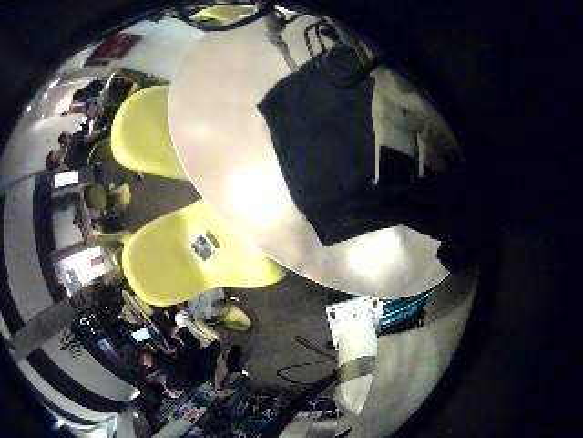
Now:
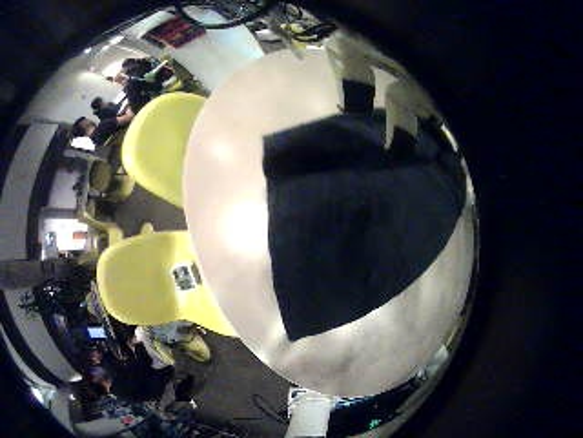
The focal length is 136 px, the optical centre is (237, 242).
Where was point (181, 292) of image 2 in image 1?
[204, 263]
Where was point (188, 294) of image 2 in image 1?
[211, 260]
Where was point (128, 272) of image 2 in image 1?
[151, 258]
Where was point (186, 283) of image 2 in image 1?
[206, 252]
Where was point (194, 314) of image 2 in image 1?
[222, 277]
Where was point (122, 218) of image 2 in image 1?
[131, 224]
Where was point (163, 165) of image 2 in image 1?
[152, 148]
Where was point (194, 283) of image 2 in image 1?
[213, 249]
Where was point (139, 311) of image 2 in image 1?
[171, 290]
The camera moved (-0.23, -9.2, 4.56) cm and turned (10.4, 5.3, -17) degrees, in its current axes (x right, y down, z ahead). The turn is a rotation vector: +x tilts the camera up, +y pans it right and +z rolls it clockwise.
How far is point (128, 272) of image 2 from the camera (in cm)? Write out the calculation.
Match in image 1: (151, 258)
Lens distortion: too large to triangulate
Depth: about 50.9 cm
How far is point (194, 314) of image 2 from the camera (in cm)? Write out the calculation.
Match in image 1: (222, 277)
Lens distortion: too large to triangulate
Depth: about 65.1 cm
